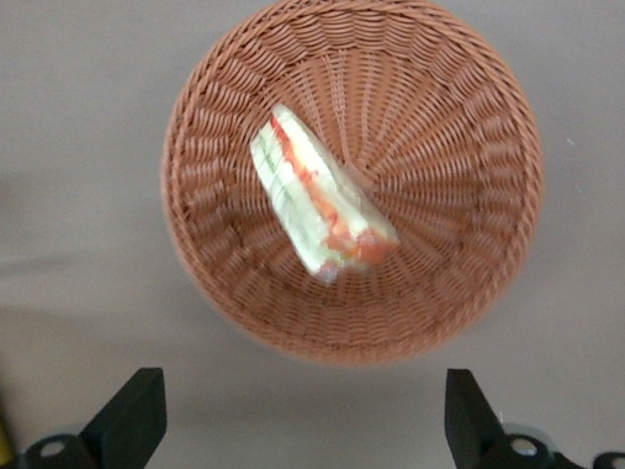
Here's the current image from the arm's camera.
The point at (x=155, y=30) sits 39.7 cm from the camera.
The point at (x=231, y=51) is at a depth of 34.4 cm.
The distance from the camera to the point at (x=544, y=242) comes out to 42.2 cm.
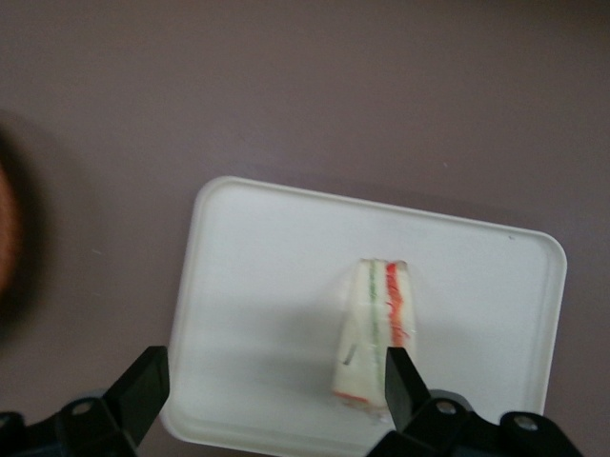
The point at (x=447, y=405) sits 10.3 cm from the camera.
The point at (x=22, y=344) is at a depth of 36.7 cm.
The distance from the camera to the point at (x=66, y=58) comes out to 37.3 cm.
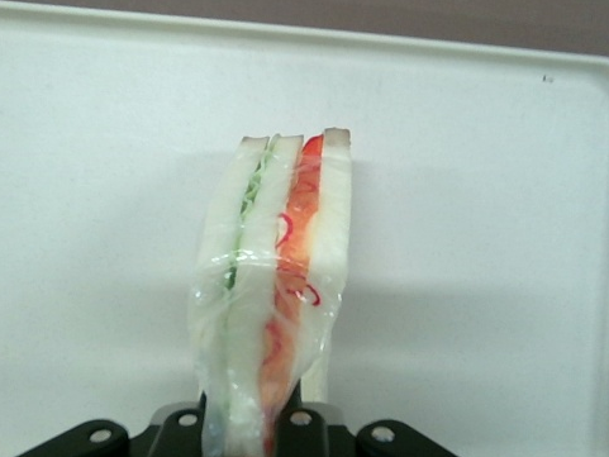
The point at (x=106, y=41) sits 23.2 cm from the camera.
The point at (x=374, y=331) is at a depth of 25.2 cm.
The distance from the camera to the point at (x=580, y=439) comes out to 26.7 cm.
